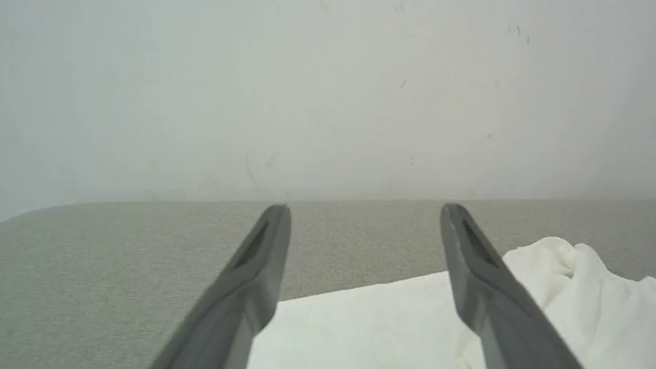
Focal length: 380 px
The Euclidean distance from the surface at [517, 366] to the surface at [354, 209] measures 39 cm.
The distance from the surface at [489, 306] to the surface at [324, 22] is 50 cm.
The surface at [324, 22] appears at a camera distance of 51 cm.
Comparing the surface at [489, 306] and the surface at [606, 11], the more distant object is the surface at [606, 11].
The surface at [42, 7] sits 50 cm from the camera.
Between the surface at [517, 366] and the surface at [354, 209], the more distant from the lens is the surface at [354, 209].
